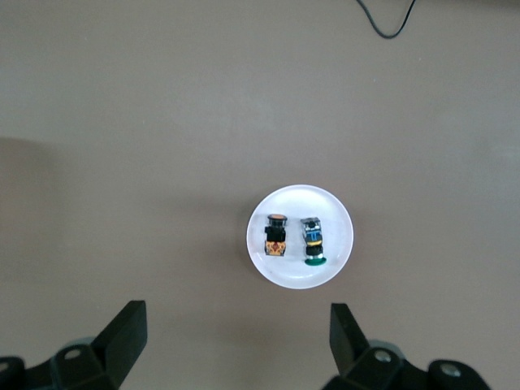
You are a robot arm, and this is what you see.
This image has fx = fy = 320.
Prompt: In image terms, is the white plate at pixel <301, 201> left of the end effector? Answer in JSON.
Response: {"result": false}

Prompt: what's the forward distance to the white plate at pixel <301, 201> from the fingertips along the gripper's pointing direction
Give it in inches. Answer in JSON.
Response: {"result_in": 15.4}

